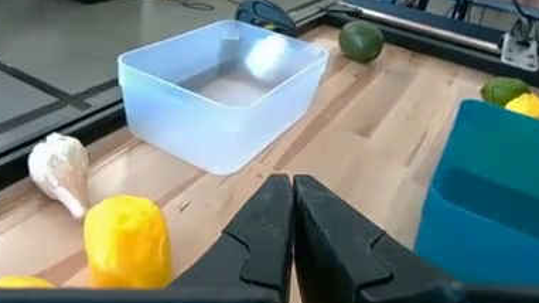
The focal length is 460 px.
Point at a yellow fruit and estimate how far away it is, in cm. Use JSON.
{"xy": [126, 232], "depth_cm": 24.0}
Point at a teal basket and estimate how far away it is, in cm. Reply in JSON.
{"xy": [538, 221], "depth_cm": 37.2}
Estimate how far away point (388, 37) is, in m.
0.740
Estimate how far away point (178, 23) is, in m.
3.435
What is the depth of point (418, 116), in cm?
51.9
